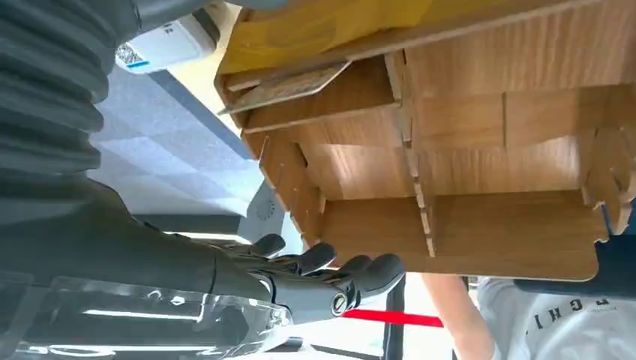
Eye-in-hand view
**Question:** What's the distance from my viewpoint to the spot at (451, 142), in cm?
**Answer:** approx. 20.8 cm

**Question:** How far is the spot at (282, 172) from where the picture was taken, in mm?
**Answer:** approx. 249 mm

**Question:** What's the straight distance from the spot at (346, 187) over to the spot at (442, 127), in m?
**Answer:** approx. 0.104 m

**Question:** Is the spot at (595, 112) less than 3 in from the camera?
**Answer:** no

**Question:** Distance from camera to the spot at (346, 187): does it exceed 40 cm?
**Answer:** no

